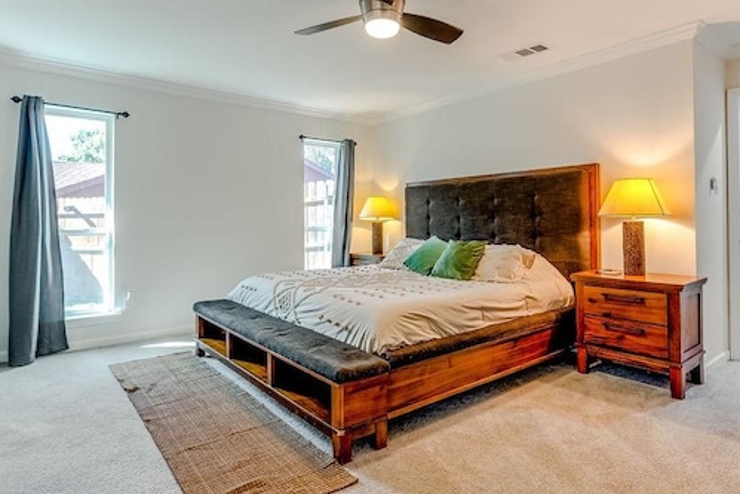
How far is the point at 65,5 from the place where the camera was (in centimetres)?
293

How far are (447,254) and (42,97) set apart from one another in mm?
3704

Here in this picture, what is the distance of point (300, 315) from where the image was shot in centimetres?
311

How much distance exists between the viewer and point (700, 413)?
275cm

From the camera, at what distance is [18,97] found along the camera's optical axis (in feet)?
12.8

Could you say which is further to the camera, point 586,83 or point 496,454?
point 586,83

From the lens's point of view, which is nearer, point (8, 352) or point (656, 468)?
point (656, 468)

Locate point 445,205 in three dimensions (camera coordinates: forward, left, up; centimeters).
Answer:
(501, -81, 45)

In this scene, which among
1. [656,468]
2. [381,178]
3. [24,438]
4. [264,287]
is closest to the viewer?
[656,468]

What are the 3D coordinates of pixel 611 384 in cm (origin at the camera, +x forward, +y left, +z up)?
(322, -165, -93)

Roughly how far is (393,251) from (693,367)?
8.85ft

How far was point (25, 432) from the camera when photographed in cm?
268

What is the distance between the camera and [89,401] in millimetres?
3108

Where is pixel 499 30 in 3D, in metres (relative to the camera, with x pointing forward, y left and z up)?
(3.24, -0.92, 1.54)

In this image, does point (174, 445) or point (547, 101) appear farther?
point (547, 101)

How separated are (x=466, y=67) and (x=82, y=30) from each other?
2.98m

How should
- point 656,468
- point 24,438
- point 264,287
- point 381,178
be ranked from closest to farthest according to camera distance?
point 656,468 < point 24,438 < point 264,287 < point 381,178

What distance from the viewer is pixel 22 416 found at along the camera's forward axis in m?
2.89

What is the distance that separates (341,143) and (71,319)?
336cm

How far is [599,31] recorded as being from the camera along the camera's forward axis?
3.25 meters

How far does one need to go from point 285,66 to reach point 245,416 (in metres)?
2.83

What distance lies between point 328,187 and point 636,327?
3.82m

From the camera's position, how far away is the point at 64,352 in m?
4.18
